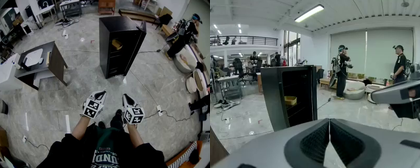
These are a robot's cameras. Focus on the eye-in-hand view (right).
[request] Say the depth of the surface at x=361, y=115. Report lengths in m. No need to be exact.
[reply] 1.50
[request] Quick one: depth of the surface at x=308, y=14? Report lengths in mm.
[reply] 1894
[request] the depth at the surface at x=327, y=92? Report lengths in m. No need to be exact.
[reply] 2.99
